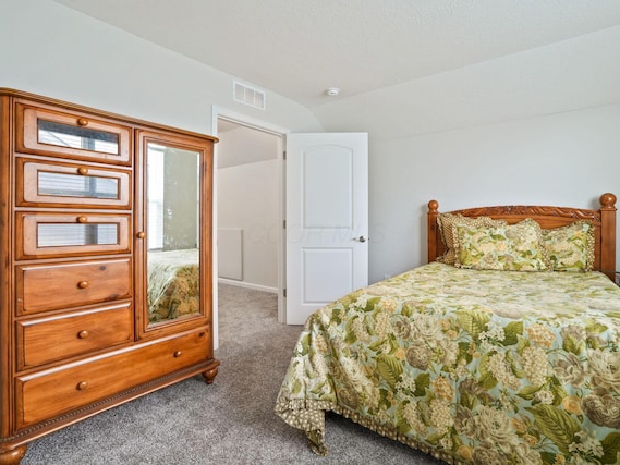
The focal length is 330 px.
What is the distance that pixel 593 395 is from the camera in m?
1.08

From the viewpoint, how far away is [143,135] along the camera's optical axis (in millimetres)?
1851

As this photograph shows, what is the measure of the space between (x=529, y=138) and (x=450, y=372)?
258 cm

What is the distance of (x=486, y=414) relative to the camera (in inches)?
49.7

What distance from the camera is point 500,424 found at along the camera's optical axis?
1.23 m

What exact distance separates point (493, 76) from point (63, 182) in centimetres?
304

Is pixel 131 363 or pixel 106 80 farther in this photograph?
pixel 106 80

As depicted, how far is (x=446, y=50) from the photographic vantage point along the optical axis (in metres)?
2.41

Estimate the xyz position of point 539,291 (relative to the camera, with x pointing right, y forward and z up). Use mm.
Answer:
(1268, 1811, -324)

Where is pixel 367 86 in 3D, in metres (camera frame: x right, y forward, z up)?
(0.54, 3.08, 1.35)

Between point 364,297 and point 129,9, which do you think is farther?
point 129,9

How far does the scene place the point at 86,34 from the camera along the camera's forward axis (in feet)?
6.76

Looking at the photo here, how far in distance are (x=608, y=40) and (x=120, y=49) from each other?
3249 millimetres

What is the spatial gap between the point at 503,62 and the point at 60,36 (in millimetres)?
3006

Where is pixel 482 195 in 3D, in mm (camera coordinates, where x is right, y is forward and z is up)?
(1687, 3228, 362)

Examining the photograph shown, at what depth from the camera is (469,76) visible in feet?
9.01

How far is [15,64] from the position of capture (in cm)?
182

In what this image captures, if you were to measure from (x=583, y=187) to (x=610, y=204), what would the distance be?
0.77ft

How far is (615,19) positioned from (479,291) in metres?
1.92

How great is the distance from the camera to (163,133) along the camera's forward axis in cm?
194

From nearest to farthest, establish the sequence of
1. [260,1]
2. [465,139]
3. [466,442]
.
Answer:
[466,442] → [260,1] → [465,139]

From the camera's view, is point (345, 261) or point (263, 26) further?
point (345, 261)

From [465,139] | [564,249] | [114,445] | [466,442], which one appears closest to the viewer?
[466,442]
